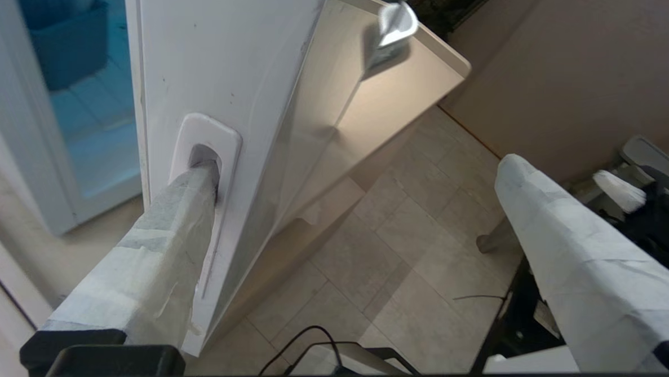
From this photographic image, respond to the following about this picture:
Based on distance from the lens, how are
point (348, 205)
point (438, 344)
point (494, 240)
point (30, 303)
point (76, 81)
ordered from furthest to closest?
point (494, 240)
point (438, 344)
point (348, 205)
point (76, 81)
point (30, 303)

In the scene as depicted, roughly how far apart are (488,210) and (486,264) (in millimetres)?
360

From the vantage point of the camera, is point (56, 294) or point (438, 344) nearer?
point (56, 294)

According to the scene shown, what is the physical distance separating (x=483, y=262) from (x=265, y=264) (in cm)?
136.1

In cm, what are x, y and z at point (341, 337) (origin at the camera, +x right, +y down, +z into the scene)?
(2.8, 55.8, 137.6)

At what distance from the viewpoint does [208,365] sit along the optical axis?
3.712 feet

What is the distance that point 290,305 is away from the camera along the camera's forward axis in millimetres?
1357

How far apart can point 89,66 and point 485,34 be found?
6.998ft

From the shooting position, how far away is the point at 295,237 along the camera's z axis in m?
1.040

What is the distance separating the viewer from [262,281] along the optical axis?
93.5cm

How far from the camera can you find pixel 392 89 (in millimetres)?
739

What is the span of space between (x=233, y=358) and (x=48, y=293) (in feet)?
3.135

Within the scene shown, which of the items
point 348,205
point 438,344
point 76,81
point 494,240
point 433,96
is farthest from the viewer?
point 494,240

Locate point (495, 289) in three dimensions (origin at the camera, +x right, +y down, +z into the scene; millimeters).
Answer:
(806, 508, 1842)

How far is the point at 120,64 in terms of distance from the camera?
449 millimetres

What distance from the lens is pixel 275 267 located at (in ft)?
3.177

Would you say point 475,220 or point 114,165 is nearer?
point 114,165

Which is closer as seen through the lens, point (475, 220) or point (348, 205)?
point (348, 205)

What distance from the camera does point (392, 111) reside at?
2.289ft

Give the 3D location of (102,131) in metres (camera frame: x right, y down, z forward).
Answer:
(-0.253, -0.062, 0.394)

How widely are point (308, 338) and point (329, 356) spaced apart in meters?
0.246

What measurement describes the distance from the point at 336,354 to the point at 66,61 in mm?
999

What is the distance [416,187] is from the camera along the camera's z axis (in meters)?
1.983
